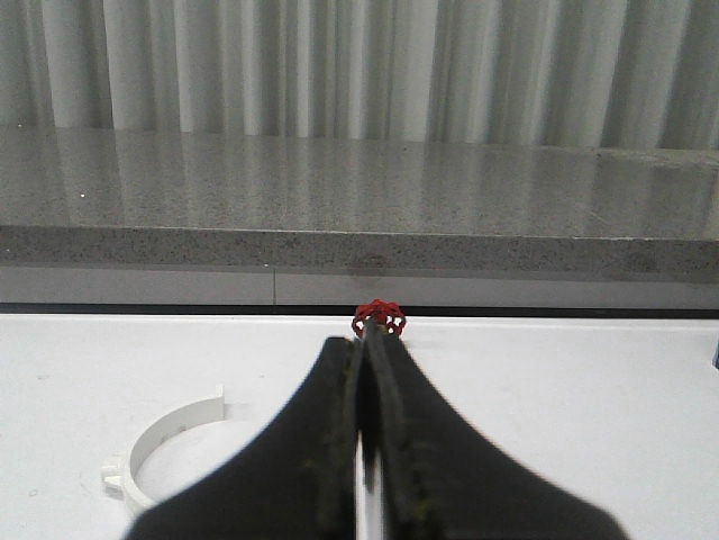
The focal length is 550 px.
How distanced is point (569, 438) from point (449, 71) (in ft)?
2.613

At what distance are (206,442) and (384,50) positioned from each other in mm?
816

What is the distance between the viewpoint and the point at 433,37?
3.280 feet

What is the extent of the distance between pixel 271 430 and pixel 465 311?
1.793ft

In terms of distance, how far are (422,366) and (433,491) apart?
45.5 cm

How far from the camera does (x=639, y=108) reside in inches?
43.26

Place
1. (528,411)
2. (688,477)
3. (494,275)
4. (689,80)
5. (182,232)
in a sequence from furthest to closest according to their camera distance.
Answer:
(689,80)
(494,275)
(182,232)
(528,411)
(688,477)

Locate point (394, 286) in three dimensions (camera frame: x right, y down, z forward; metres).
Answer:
(0.037, 0.045, 0.595)

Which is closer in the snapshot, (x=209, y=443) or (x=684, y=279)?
(x=209, y=443)

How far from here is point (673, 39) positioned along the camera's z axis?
103.4cm

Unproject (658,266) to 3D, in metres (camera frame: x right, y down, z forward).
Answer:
(0.312, 0.022, 0.582)

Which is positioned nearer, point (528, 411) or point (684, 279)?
point (528, 411)

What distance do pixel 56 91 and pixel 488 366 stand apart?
97.6 cm

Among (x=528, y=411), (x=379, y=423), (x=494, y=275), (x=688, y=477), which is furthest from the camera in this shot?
(x=494, y=275)

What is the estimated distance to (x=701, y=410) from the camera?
45.1cm

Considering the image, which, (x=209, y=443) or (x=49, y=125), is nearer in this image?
(x=209, y=443)

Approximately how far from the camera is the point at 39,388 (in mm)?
459

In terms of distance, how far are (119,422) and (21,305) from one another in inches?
9.72

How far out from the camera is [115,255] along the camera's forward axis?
22.14 inches

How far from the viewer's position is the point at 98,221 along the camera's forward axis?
1.842ft

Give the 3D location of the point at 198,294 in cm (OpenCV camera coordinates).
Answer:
(-17.3, 5.2, 59.0)

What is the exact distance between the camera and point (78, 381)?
1.541 feet

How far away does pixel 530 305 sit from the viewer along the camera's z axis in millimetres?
610
